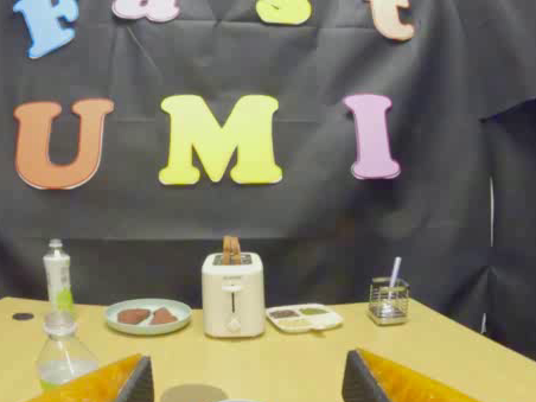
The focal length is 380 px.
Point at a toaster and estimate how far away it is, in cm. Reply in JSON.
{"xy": [233, 294], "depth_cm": 73.5}
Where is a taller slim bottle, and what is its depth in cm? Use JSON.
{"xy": [58, 276], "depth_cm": 77.3}
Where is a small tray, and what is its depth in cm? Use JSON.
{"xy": [304, 318], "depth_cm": 82.7}
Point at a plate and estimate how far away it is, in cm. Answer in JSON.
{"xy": [147, 317], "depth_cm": 84.2}
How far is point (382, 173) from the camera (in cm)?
110.3
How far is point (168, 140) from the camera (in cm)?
105.9
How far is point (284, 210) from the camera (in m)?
1.07
